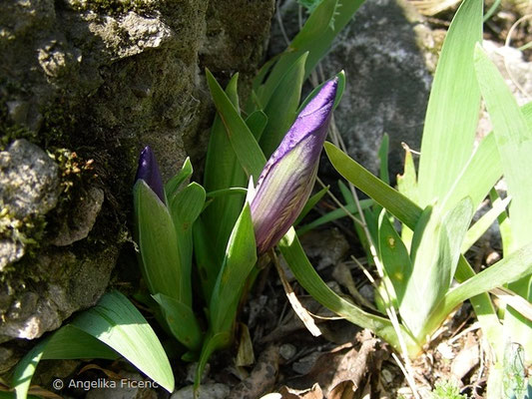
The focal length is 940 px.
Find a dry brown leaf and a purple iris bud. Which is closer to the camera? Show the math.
Dry brown leaf: pixel (296, 303), depth ≈ 34.7 cm
Purple iris bud: pixel (291, 170), depth ≈ 30.7 cm
Depths: 30.7 < 34.7
Closer: purple iris bud
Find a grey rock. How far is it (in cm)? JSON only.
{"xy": [81, 218], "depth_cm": 29.9}
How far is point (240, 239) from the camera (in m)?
0.311
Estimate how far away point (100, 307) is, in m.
0.312
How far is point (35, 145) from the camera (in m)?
0.289
